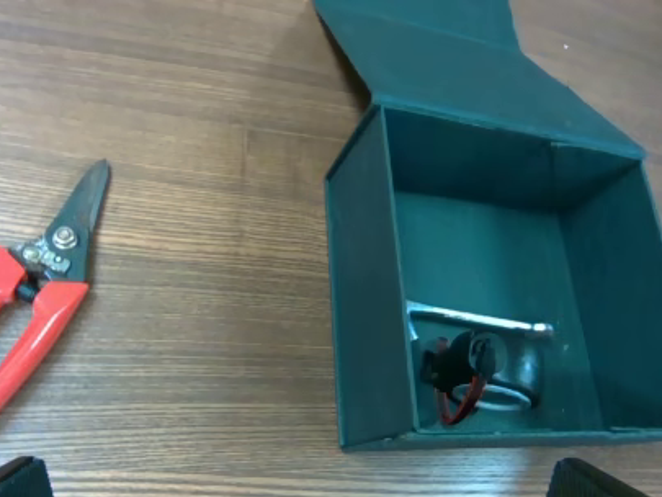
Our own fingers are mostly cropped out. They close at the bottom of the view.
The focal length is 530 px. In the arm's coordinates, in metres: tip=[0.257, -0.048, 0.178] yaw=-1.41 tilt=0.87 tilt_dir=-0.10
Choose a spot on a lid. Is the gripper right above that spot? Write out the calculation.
Lid: at (438, 59)
Spot straight below the gripper: (186, 494)
Error right in the image: about 0.149 m
Error up in the image: about 0.294 m
Image right, in the arm's axes = (cos(yaw), sin(yaw)) = (cos(-1.41), sin(-1.41)) = (0.160, -0.987)
Image up, in the arm's axes = (-sin(yaw), cos(yaw)) = (0.987, 0.160)
Move = error right * image right + error up * image up = 0.149 * (0.160, -0.987) + 0.294 * (0.987, 0.160) = (0.314, -0.100) m
Target = tip + move = (0.257, -0.048) + (0.314, -0.100) = (0.571, -0.148) m
Distance to move = sqrt(0.314^2 + (-0.100)^2) = 0.330 m
Lined up (within 0.02 m)? 0.330 >= 0.02, so no
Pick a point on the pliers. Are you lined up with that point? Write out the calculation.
Pliers: at (35, 272)
Spot straight below the gripper: (186, 494)
Error right in the image: about -0.087 m
Error up in the image: about 0.105 m
Image right, in the arm's axes = (cos(yaw), sin(yaw)) = (cos(-1.41), sin(-1.41)) = (0.160, -0.987)
Image up, in the arm's axes = (-sin(yaw), cos(yaw)) = (0.987, 0.160)
Move = error right * image right + error up * image up = -0.087 * (0.160, -0.987) + 0.105 * (0.987, 0.160) = (0.090, 0.103) m
Target = tip + move = (0.257, -0.048) + (0.090, 0.103) = (0.347, 0.055) m
Distance to move = sqrt(0.090^2 + 0.103^2) = 0.137 m
Lined up (within 0.02 m)? 0.137 >= 0.02, so no
